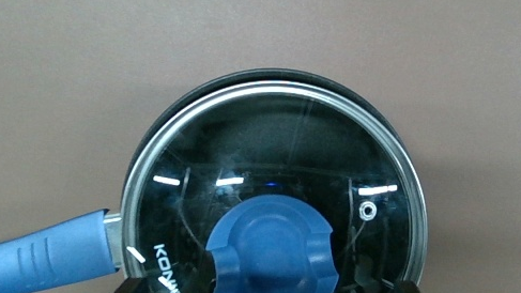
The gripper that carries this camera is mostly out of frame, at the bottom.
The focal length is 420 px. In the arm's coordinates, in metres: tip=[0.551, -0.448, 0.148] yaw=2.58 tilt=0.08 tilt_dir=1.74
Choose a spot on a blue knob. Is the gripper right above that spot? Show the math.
Blue knob: at (270, 246)
Spot straight below the gripper: (273, 256)
Gap right in the picture ≈ -0.001 m
Gap up in the picture ≈ 0.004 m
Picture right, in the arm's axes = (cos(yaw), sin(yaw)) = (cos(2.58), sin(2.58)) = (-0.846, 0.533)
Picture up, in the arm's axes = (-sin(yaw), cos(yaw)) = (-0.533, -0.846)
Move = gap right · picture right + gap up · picture up = -0.001 · (-0.846, 0.533) + 0.004 · (-0.533, -0.846) = (-0.001, -0.004) m
Target = tip + move = (0.551, -0.448) + (-0.001, -0.004) = (0.550, -0.452) m
Length of the move = √((-0.001)² + (-0.004)²) = 0.004 m
Lined up (within 0.02 m)? 0.004 < 0.02, so yes
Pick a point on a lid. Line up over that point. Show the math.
Lid: at (275, 214)
Spot straight below the gripper: (273, 256)
Gap right in the picture ≈ 0.002 m
Gap up in the picture ≈ 0.019 m
Picture right, in the arm's axes = (cos(yaw), sin(yaw)) = (cos(2.58), sin(2.58)) = (-0.846, 0.533)
Picture up, in the arm's axes = (-sin(yaw), cos(yaw)) = (-0.533, -0.846)
Move = gap right · picture right + gap up · picture up = 0.002 · (-0.846, 0.533) + 0.019 · (-0.533, -0.846) = (-0.012, -0.015) m
Target = tip + move = (0.551, -0.448) + (-0.012, -0.015) = (0.539, -0.463) m
Length of the move = √((-0.012)² + (-0.015)²) = 0.019 m
Already lined up (within 0.02 m)? 0.019 < 0.02, so yes
